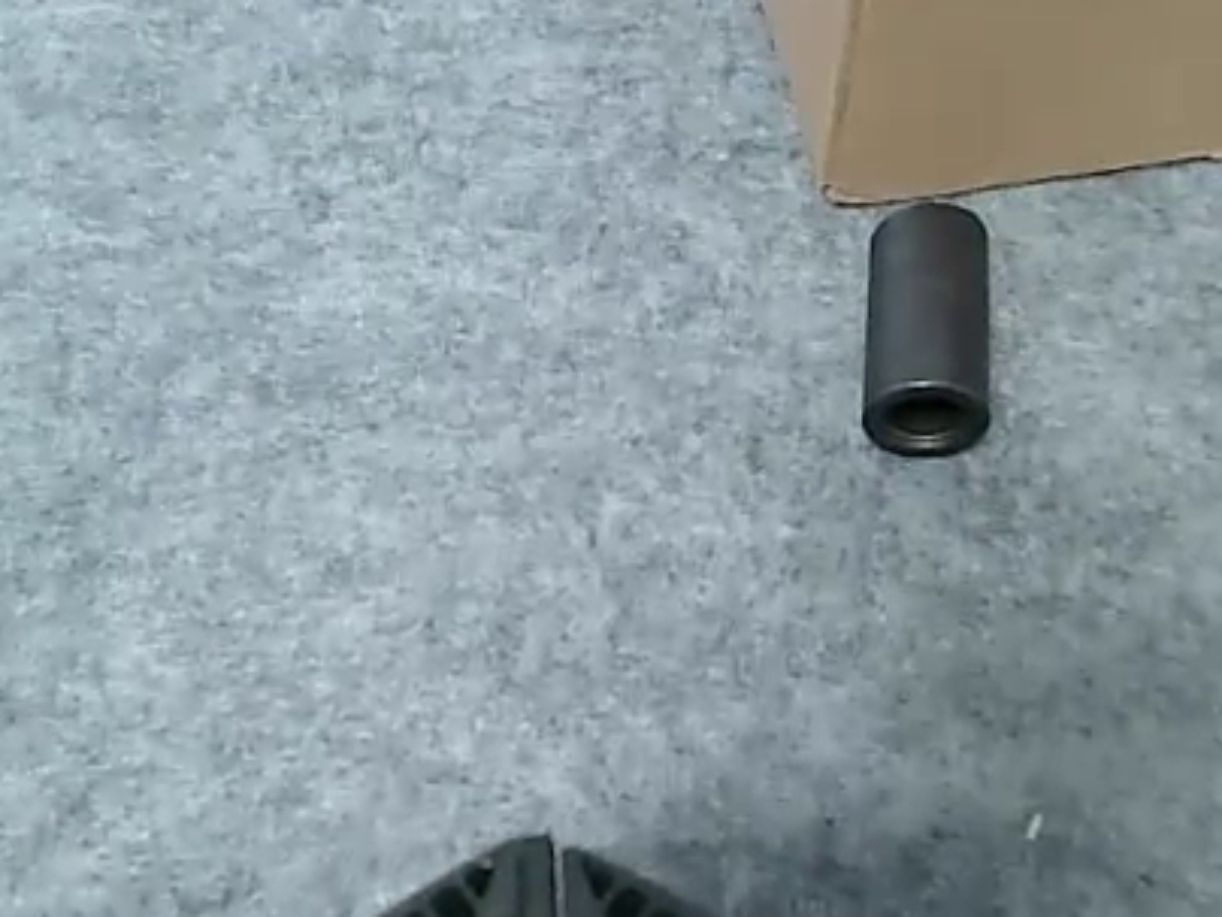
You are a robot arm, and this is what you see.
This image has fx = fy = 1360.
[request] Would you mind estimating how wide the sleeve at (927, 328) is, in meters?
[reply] 0.02 meters.
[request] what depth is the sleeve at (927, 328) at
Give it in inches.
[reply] 8 inches.
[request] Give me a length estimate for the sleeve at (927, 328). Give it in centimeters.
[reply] 4 centimeters.
